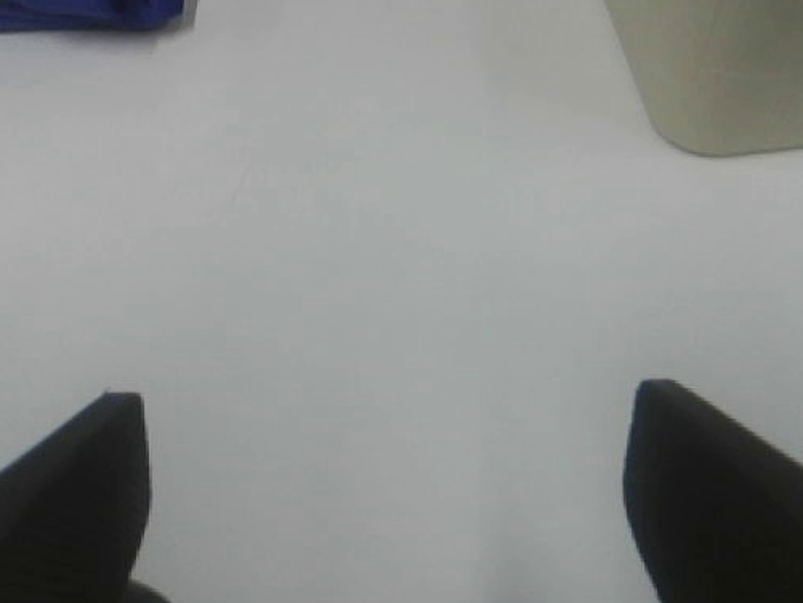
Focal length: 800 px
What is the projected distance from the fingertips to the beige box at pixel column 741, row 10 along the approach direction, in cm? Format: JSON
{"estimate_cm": 24.0}
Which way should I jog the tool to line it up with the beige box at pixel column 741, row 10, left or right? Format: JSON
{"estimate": "right"}
